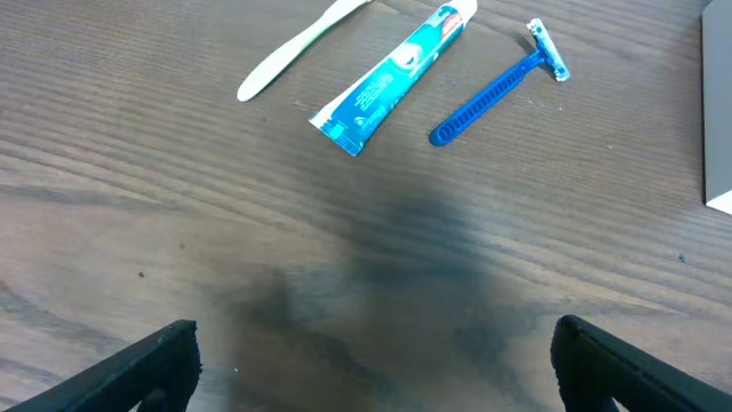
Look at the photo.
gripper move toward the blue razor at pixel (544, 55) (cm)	right 11.6, up 5.5, forward 19.0
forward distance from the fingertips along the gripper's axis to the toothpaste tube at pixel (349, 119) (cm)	13.7
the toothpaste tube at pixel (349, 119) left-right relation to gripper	left
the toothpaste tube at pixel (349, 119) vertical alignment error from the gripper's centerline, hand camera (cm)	up 2.5
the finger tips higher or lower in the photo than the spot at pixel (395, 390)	higher
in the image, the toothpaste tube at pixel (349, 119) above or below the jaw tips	above
